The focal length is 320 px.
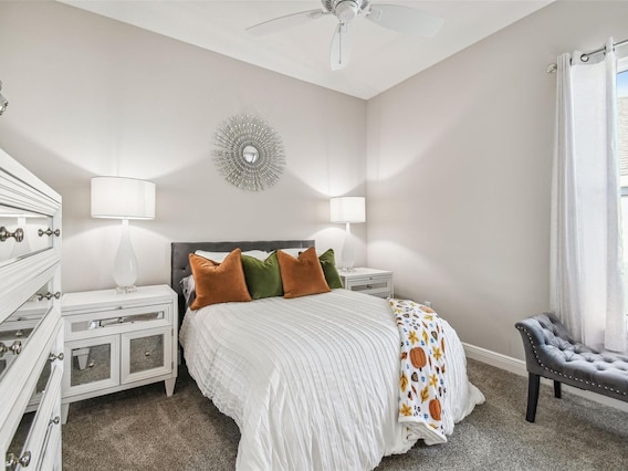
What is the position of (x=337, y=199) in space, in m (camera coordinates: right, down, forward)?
(0.27, -0.41, 3.66)

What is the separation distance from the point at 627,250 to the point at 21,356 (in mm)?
3153

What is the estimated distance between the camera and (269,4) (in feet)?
8.13

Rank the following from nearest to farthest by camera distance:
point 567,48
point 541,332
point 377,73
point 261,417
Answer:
point 261,417, point 541,332, point 567,48, point 377,73

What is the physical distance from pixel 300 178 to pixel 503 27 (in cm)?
230

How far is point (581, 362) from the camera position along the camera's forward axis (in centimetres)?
182

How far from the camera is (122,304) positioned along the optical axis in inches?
86.0

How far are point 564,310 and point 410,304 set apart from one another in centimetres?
115

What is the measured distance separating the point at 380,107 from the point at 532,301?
2.72m

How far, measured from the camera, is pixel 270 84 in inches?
136

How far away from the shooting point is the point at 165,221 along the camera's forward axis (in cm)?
289

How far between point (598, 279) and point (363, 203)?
214 centimetres

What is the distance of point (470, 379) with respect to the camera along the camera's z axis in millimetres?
2568

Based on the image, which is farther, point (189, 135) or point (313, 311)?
point (189, 135)

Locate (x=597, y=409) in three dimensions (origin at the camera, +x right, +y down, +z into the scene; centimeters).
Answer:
(187, 115, 211)

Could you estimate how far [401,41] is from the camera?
9.73 feet

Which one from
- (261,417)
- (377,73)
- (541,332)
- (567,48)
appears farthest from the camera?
(377,73)

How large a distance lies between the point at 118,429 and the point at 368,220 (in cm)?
322

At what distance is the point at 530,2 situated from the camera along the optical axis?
245cm

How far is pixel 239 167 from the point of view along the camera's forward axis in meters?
3.25

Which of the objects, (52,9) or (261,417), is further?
(52,9)

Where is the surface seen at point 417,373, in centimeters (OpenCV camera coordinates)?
(54, 71, 168)
